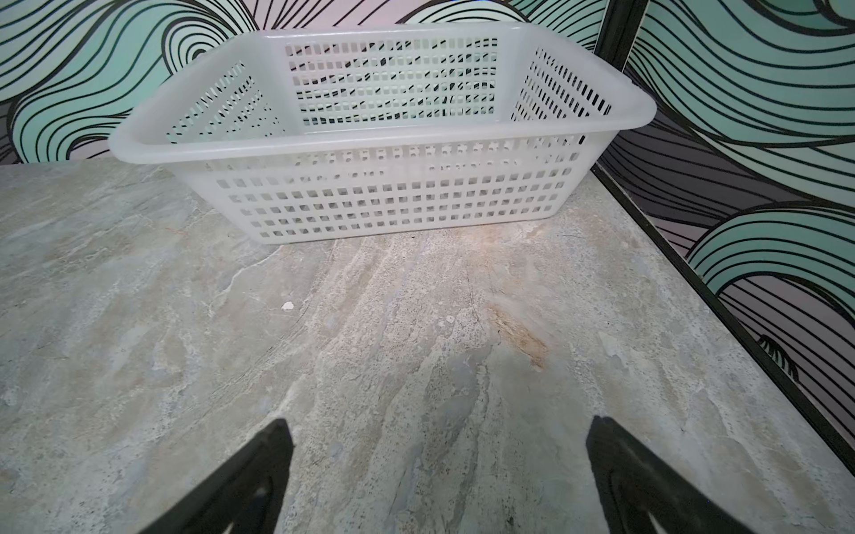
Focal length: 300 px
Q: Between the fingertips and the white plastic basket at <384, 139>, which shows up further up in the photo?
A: In the photo, the white plastic basket at <384, 139> appears further up.
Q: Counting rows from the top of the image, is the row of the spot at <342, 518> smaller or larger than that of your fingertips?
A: The row number is larger for the spot at <342, 518>.
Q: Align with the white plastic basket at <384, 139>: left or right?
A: With respect to the fingers, the white plastic basket at <384, 139> is located on the left.
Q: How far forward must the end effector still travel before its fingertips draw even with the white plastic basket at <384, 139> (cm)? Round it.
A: Projected onto the approach axis, the distance from the fingertips to the white plastic basket at <384, 139> comes to 13cm.
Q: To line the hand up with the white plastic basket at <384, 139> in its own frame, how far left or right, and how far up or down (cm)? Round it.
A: The alignment correction needed for the white plastic basket at <384, 139> in the gripper's own frame is 3cm to the left and 7cm up.
